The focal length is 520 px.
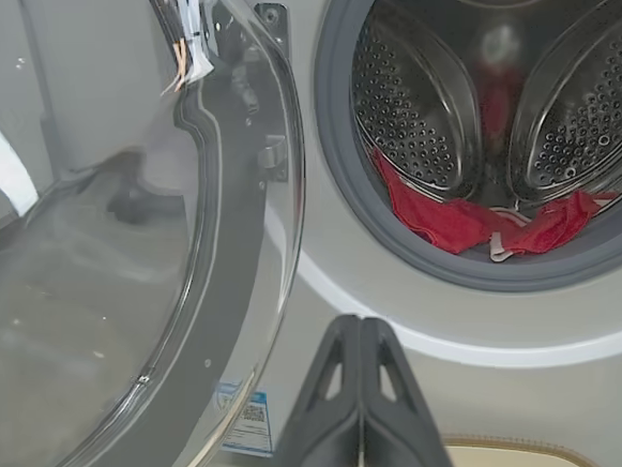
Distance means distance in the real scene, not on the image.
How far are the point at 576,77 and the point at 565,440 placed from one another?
1.494 feet

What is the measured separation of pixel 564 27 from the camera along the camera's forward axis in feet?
2.091

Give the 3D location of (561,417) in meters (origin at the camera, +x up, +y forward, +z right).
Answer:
(-0.183, 0.482, 0.250)

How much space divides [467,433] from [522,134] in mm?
416

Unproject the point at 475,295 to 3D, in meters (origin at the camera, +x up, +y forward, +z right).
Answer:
(-0.058, 0.469, 0.153)

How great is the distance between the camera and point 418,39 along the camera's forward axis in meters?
0.670

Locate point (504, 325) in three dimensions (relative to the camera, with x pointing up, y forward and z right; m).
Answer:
(-0.086, 0.470, 0.183)

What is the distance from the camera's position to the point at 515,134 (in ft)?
2.331

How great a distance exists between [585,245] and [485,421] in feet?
0.681

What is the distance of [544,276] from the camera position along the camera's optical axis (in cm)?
44.1

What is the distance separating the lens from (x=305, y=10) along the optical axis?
0.412 metres

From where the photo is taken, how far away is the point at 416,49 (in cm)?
67.7

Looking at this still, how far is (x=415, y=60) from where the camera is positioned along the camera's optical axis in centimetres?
67.8

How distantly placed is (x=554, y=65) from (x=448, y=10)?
0.506 feet

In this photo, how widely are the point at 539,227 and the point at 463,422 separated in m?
0.215

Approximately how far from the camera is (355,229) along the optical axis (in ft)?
1.570

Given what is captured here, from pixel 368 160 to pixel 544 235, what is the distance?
17.8cm

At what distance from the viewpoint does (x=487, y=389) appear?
1.604 feet
